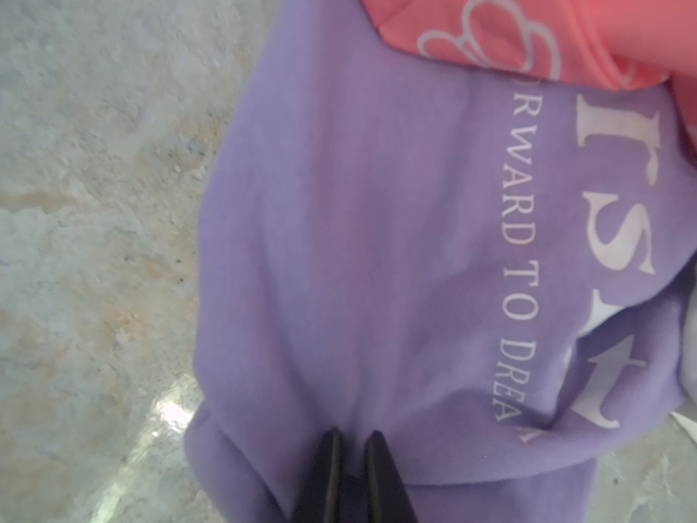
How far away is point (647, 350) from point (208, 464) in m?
0.151

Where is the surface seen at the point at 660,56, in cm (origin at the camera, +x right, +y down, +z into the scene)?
(7.0, -4.3, 6.9)

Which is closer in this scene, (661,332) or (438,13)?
(438,13)

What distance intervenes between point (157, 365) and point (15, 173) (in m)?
0.073

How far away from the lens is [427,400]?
92mm

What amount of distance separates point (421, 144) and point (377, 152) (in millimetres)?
14

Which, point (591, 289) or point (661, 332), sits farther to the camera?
point (661, 332)

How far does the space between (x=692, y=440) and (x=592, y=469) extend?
0.276 feet

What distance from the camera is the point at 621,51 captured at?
7.2 cm

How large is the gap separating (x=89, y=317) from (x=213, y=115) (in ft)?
0.249

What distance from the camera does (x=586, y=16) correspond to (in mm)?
69

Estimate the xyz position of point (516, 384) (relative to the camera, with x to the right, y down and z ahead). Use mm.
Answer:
(50, 35, 92)

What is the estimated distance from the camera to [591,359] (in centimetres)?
11.3

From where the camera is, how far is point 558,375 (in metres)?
0.091

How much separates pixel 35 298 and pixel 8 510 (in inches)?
2.47

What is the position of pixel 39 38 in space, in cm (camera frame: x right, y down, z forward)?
(-10.0, -6.8, 10.4)

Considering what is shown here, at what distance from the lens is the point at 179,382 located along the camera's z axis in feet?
0.352

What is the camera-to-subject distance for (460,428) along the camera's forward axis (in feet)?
0.300

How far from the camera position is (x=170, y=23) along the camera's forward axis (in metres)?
0.111

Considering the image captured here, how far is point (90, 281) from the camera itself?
0.104 m
